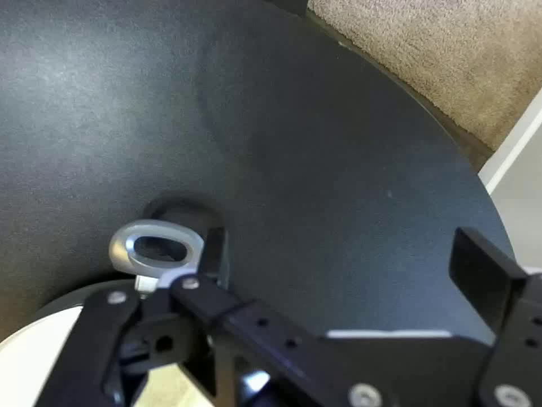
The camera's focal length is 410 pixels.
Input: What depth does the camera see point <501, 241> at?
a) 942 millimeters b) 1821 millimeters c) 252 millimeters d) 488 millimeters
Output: d) 488 millimeters
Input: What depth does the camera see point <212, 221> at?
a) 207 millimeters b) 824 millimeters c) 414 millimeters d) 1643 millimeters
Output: c) 414 millimeters
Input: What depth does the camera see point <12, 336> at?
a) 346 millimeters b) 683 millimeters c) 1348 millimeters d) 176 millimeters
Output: a) 346 millimeters
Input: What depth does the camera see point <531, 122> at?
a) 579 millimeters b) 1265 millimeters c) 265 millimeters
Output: b) 1265 millimeters
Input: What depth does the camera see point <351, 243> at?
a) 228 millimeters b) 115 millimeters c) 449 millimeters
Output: c) 449 millimeters
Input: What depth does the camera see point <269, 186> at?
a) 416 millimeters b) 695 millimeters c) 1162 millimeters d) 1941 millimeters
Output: a) 416 millimeters
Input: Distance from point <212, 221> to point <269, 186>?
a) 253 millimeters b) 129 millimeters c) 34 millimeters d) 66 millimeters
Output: d) 66 millimeters
